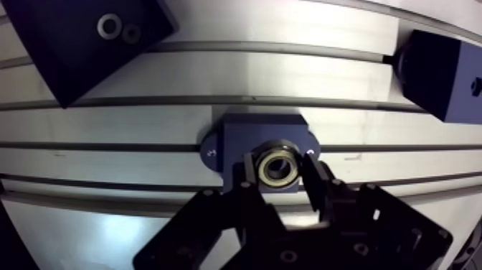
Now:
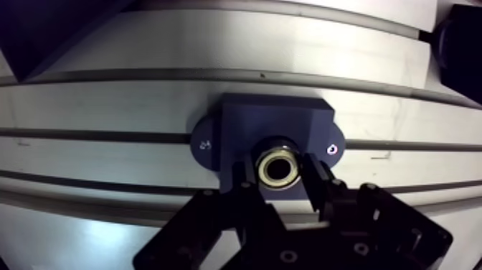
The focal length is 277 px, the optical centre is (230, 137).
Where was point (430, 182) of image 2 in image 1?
[400, 177]
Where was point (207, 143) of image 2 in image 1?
[213, 152]
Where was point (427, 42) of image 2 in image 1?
[389, 64]
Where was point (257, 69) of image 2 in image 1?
[249, 94]
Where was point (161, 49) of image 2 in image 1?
[176, 81]
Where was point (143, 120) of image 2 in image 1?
[162, 134]
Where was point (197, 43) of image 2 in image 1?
[203, 76]
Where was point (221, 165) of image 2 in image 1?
[224, 168]
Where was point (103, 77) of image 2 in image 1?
[129, 101]
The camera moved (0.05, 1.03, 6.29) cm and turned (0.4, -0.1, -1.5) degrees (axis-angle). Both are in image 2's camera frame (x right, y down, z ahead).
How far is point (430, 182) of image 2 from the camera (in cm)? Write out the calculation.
In image 1: (400, 177)
Lens distortion: too large to triangulate
Depth: about 23.6 cm
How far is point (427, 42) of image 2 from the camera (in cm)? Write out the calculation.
In image 1: (389, 64)
Lens distortion: too large to triangulate
Depth: about 17.6 cm
